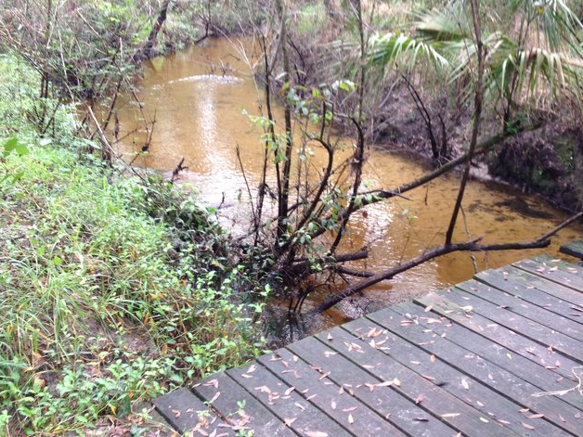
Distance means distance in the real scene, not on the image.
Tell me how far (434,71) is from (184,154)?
440 cm

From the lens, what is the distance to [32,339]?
2761mm

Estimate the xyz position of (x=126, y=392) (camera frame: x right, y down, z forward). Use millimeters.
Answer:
(-736, 776, 2654)

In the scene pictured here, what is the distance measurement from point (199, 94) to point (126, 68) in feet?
17.9

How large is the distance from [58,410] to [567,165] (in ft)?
22.2

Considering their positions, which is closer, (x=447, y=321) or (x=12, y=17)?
(x=447, y=321)

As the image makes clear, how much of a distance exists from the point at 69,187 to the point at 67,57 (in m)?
2.96

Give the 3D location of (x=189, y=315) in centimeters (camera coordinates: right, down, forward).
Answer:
(-61, 58, 353)

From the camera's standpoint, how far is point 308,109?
174 inches

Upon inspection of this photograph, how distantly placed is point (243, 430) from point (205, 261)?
249 cm

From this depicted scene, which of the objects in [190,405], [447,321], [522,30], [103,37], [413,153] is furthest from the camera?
[413,153]

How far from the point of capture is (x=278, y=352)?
2858 millimetres

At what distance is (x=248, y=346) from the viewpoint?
3.45 m

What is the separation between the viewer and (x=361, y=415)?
2.38 m

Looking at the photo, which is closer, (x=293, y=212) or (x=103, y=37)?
(x=293, y=212)

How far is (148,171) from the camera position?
254 inches

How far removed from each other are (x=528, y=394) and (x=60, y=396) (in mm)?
2053

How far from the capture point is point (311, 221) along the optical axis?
16.0ft

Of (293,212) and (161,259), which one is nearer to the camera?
(161,259)

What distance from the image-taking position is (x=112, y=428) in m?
2.36

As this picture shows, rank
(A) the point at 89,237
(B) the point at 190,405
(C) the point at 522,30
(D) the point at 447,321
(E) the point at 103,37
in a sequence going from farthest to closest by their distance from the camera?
1. (E) the point at 103,37
2. (C) the point at 522,30
3. (A) the point at 89,237
4. (D) the point at 447,321
5. (B) the point at 190,405

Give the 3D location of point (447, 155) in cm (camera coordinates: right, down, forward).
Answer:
(223, -90, 814)

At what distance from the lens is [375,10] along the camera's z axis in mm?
6443
